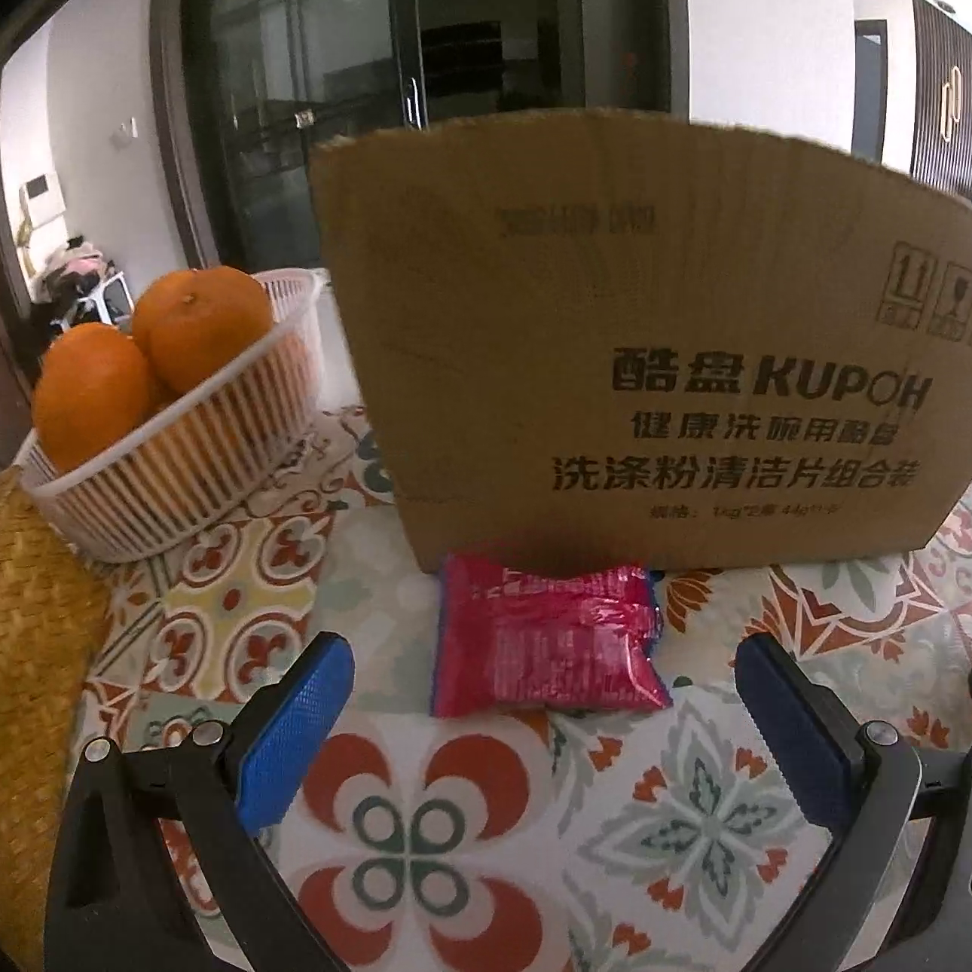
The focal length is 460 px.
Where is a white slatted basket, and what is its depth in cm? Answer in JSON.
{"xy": [172, 475], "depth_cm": 16.9}
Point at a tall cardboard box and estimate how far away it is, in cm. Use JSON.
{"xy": [661, 356], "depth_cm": 10.4}
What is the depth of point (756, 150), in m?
0.066
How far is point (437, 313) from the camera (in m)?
0.098
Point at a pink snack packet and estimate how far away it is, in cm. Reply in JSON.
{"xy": [549, 642], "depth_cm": 13.4}
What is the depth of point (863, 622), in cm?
15.2
